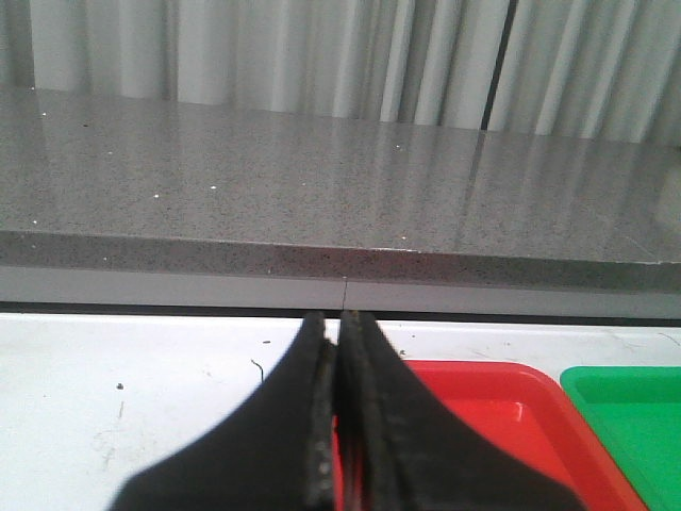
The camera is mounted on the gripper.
distance to the spot at (288, 75) minus distance to the spot at (382, 306): 17.6 in
the spot at (448, 266) depth value: 23.4 in
distance from camera to the grey counter seen at (319, 181): 29.6 in
the spot at (544, 134) z distance from camera: 46.7 in
distant one of the spot at (273, 416), the spot at (574, 340): the spot at (574, 340)
direct distance the grey counter seen at (319, 181)–the spot at (574, 340): 15.3 in
